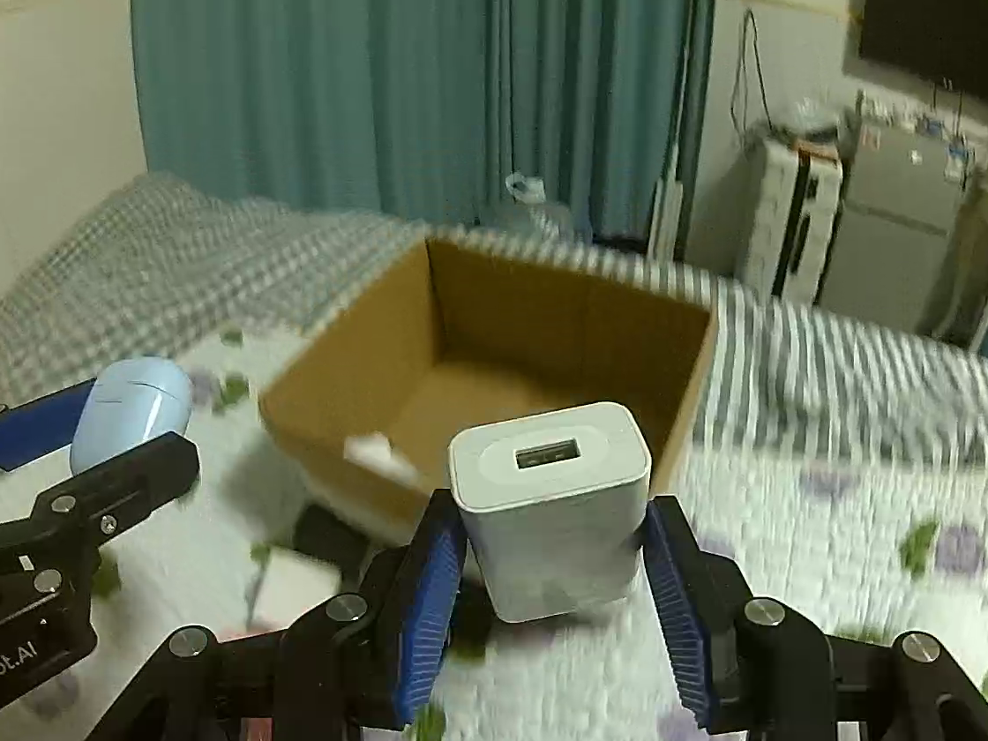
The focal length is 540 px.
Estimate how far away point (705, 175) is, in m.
2.049
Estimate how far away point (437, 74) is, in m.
1.758
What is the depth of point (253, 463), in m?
0.365
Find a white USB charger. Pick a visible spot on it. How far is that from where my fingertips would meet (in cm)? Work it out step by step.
Where the fingertips would meet: at (560, 515), depth ≈ 12.9 cm
White USB charger: at (557, 505), depth ≈ 10.1 cm
Forward = object depth - fingertip depth = 10.1 - 12.9 = -2.8 cm
Right of the fingertips ≈ -0.1 cm
Down from the fingertips ≈ -1.0 cm
Distance = sqrt(forward^2 + right^2 + down^2) = sqrt((-2.8)^2 + (-0.1)^2 + (-1.0)^2) = 3.0 cm
